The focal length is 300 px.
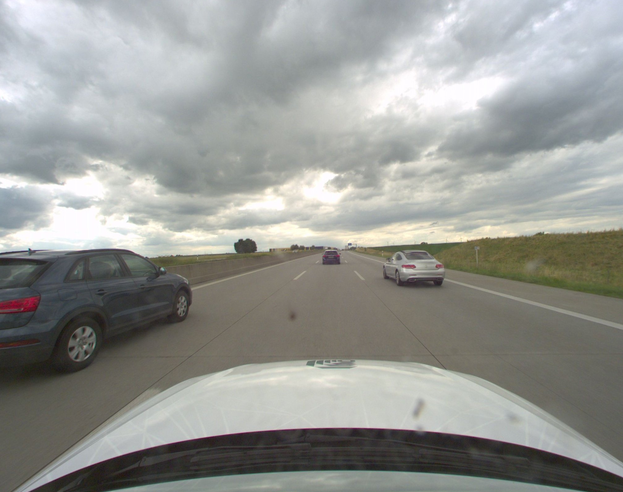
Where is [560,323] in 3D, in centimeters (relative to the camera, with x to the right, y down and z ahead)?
(489, 149, 560)

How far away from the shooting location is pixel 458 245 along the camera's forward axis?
6646 cm

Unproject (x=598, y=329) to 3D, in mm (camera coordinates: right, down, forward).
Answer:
(5191, 1485, 5137)

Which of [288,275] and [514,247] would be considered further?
[514,247]

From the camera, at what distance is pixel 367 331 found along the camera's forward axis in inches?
215

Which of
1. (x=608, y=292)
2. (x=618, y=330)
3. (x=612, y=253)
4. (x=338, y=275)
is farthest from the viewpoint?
(x=612, y=253)

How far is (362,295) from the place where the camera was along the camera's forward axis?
9.67m

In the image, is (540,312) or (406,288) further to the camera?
(406,288)

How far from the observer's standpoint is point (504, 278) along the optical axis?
1364cm

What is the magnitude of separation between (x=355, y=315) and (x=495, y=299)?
14.7 feet

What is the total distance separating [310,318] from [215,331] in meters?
1.95

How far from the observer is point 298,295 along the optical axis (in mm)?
9900

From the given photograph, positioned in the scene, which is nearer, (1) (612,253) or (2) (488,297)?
(2) (488,297)

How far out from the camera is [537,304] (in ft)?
24.3

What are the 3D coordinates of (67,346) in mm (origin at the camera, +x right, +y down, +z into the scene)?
(-3020, 1238, 3885)

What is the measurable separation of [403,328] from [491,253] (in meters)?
51.0

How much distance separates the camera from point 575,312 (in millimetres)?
6388

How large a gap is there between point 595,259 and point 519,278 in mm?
23905

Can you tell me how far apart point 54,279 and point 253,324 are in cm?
334

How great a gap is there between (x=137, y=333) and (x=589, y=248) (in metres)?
42.2

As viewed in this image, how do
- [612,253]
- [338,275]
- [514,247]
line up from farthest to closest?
[514,247] → [612,253] → [338,275]

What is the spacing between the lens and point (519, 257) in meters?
39.9

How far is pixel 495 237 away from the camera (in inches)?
2194
